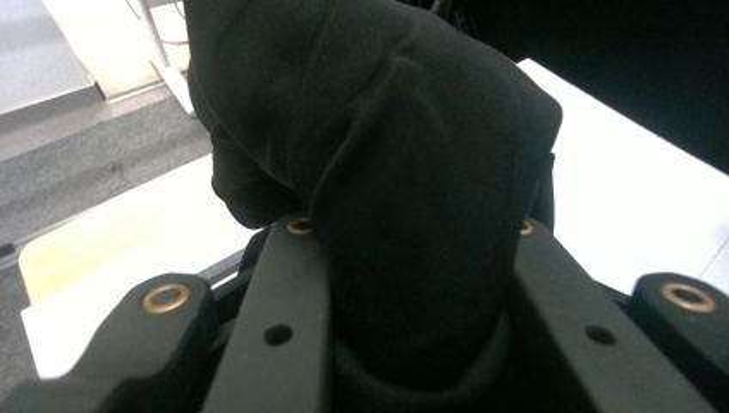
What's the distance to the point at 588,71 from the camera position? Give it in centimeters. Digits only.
68.9
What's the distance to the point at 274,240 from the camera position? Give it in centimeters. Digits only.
8.1
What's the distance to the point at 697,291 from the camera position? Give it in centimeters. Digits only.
6.6
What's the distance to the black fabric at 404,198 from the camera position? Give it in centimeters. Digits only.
6.6
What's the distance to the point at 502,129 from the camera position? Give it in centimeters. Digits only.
6.8
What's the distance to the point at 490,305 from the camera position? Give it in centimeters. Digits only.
6.7
